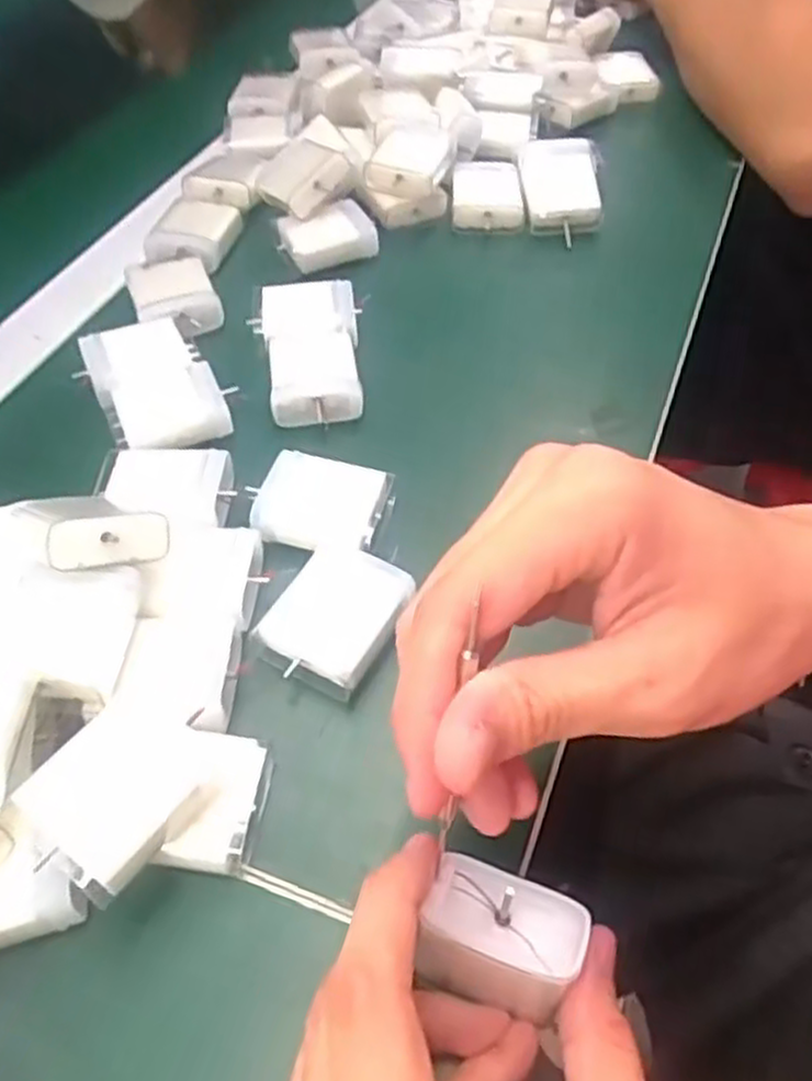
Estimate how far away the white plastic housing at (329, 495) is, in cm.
35.1
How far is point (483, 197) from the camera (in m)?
0.50
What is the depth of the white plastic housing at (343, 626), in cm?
31.8
